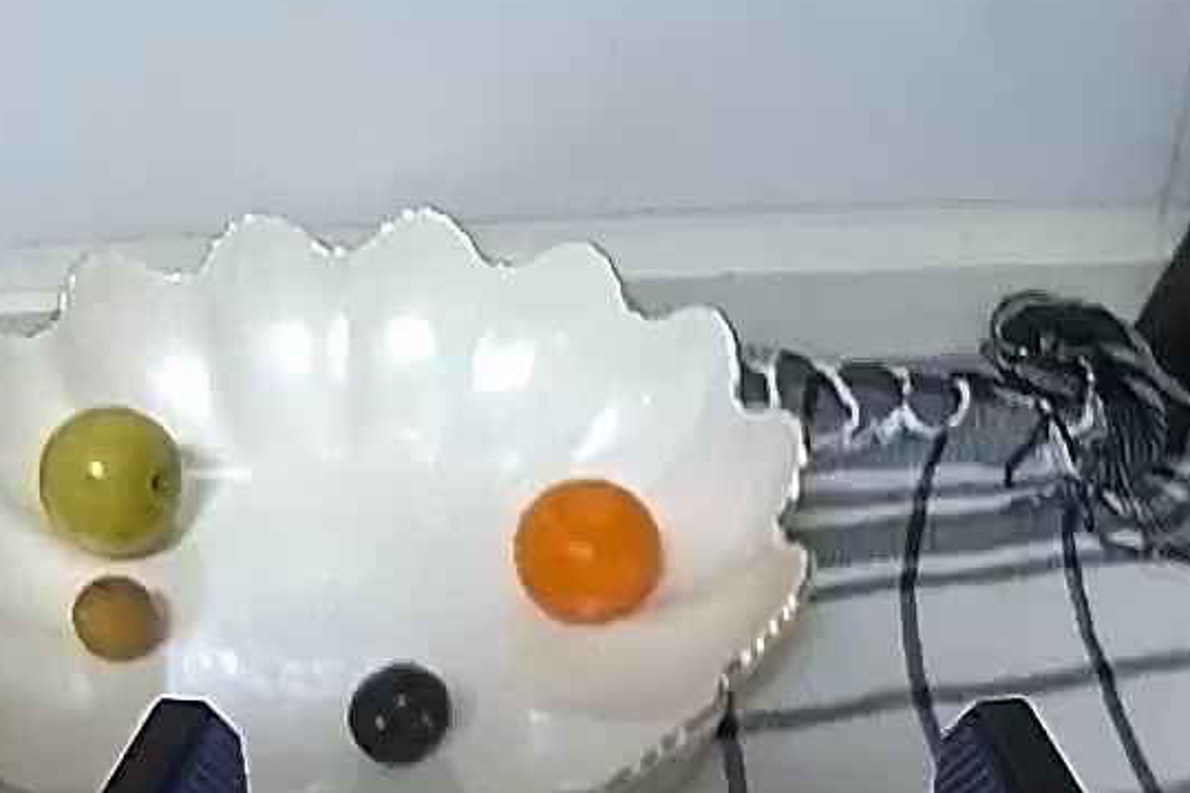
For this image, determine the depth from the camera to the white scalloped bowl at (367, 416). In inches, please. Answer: It's about 19 inches away.
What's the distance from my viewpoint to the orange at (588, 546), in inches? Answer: Depth: 16 inches.
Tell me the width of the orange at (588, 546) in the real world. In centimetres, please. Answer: The orange at (588, 546): about 4 centimetres.
